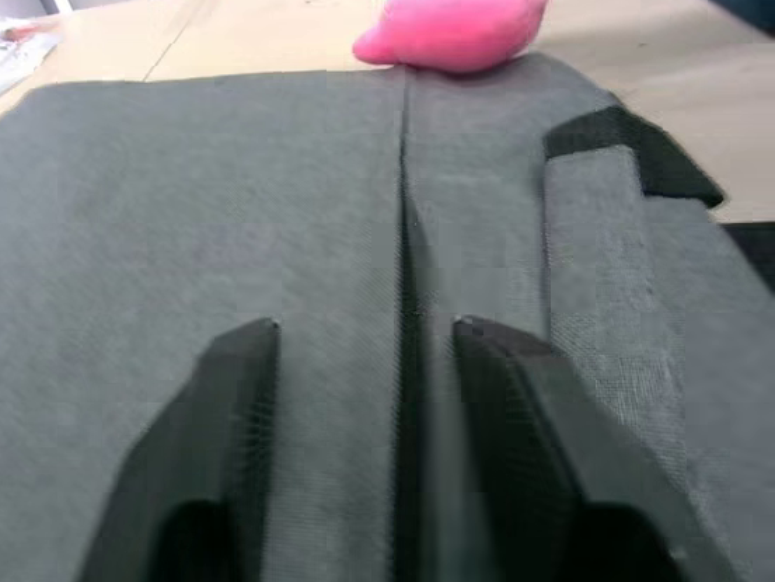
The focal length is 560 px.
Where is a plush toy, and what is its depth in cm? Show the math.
Pixel: (468, 10)
Endpoints: (383, 13), (543, 13)
Size in the image = 543 − 383 = 160 px
Actual size ≈ 6.7 cm
Depth = focal length × actual size / size in the image = 560 × 6.7 / 160 = 23.4 cm
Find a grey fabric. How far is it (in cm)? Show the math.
Pixel: (608, 314)
Endpoints: (552, 334), (666, 312)
Size in the image = √((666 − 552)² + (334 − 312)²) = 116 px
Actual size ≈ 2.3 cm
Depth = focal length × actual size / size in the image = 560 × 2.3 / 116 = 11.1 cm
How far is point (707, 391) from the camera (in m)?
0.095
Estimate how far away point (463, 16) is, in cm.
22.0
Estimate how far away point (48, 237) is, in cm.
13.6
